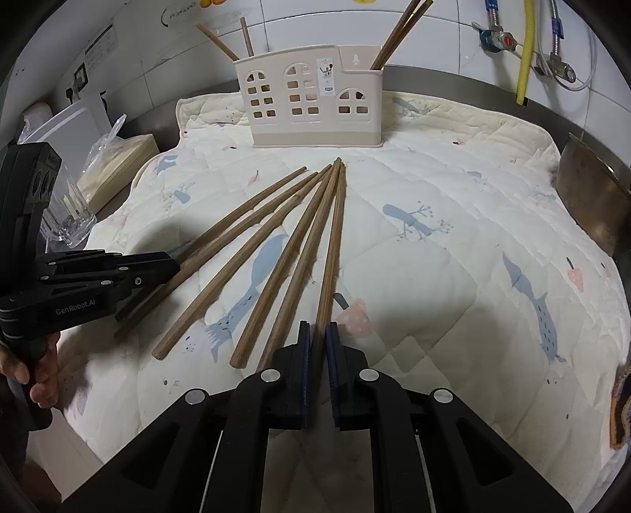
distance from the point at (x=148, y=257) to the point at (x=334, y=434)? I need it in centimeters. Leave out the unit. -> 18.0
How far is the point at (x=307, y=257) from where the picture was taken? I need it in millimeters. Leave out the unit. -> 164
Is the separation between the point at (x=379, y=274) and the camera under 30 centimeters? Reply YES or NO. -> YES.
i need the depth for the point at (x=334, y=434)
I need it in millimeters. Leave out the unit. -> 93
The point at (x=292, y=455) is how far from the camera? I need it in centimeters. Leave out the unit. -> 8.8
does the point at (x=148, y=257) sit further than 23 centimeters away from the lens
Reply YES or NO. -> NO.
